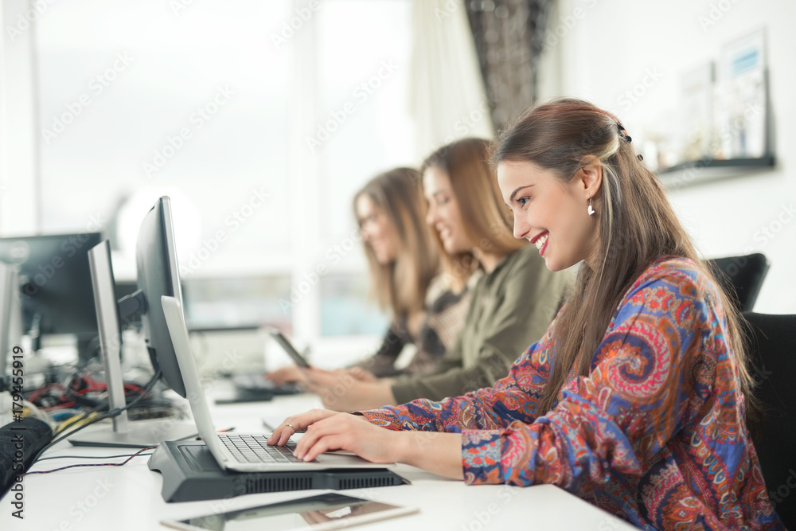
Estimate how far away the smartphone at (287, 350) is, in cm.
173.7
